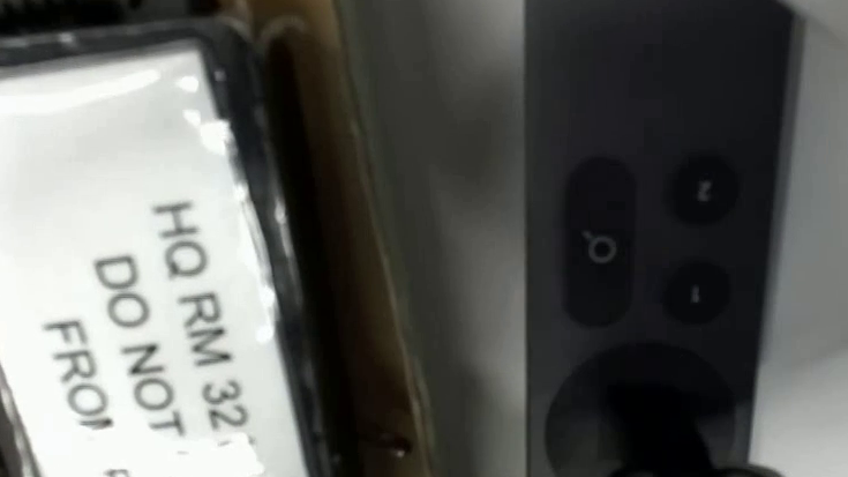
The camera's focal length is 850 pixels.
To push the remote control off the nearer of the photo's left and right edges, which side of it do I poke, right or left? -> left
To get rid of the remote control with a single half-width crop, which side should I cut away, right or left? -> right
